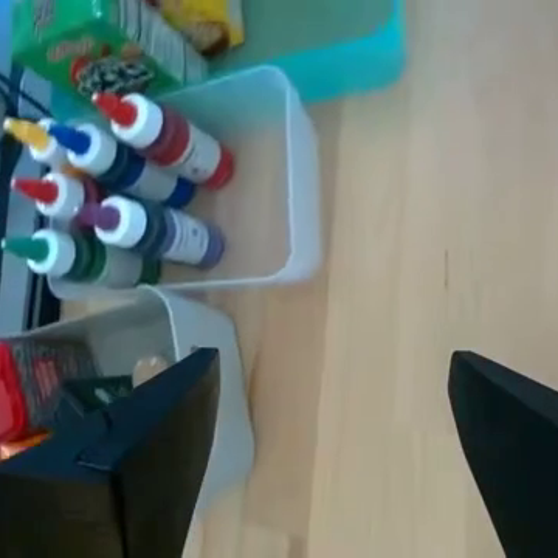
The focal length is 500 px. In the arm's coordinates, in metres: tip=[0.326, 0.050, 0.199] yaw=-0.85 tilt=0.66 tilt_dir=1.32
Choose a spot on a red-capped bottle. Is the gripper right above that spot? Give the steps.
Red-capped bottle: pixel (149, 126)
Going straight down, the gripper lands at: (445, 373)
Offset right in the image ≈ -0.144 m
Offset up in the image ≈ 0.140 m
Image right, in the arm's axes = (cos(yaw), sin(yaw)) = (cos(-0.85), sin(-0.85)) = (0.660, -0.751)
Image up, in the arm's axes = (-sin(yaw), cos(yaw)) = (0.751, 0.660)
Move = offset right * image right + offset up * image up = -0.144 * (0.660, -0.751) + 0.140 * (0.751, 0.660) = (0.010, 0.201) m
New position = tip + move = (0.326, 0.050) + (0.010, 0.201) = (0.336, 0.251) m
Distance to move = sqrt(0.010^2 + 0.201^2) = 0.201 m
Lined up (within 0.02 m)? 0.201 >= 0.02, so no
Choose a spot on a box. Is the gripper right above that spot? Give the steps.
Box: pixel (98, 45)
Going straight down, the gripper lands at: (445, 373)
Offset right in the image ≈ -0.172 m
Offset up in the image ≈ 0.191 m
Image right, in the arm's axes = (cos(yaw), sin(yaw)) = (cos(-0.85), sin(-0.85)) = (0.660, -0.751)
Image up, in the arm's axes = (-sin(yaw), cos(yaw)) = (0.751, 0.660)
Move = offset right * image right + offset up * image up = -0.172 * (0.660, -0.751) + 0.191 * (0.751, 0.660) = (0.030, 0.255) m
New position = tip + move = (0.326, 0.050) + (0.030, 0.255) = (0.356, 0.305) m
Distance to move = sqrt(0.030^2 + 0.255^2) = 0.257 m
Lined up (within 0.02 m)? 0.257 >= 0.02, so no
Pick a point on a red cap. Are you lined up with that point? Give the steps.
Red cap: pixel (115, 107)
Going straight down, the gripper lands at: (445, 373)
Offset right in the image ≈ -0.152 m
Offset up in the image ≈ 0.144 m
Image right, in the arm's axes = (cos(yaw), sin(yaw)) = (cos(-0.85), sin(-0.85)) = (0.660, -0.751)
Image up, in the arm's axes = (-sin(yaw), cos(yaw)) = (0.751, 0.660)
Move = offset right * image right + offset up * image up = -0.152 * (0.660, -0.751) + 0.144 * (0.751, 0.660) = (0.008, 0.209) m
New position = tip + move = (0.326, 0.050) + (0.008, 0.209) = (0.334, 0.259) m
Distance to move = sqrt(0.008^2 + 0.209^2) = 0.209 m
Lined up (within 0.02 m)? 0.209 >= 0.02, so no
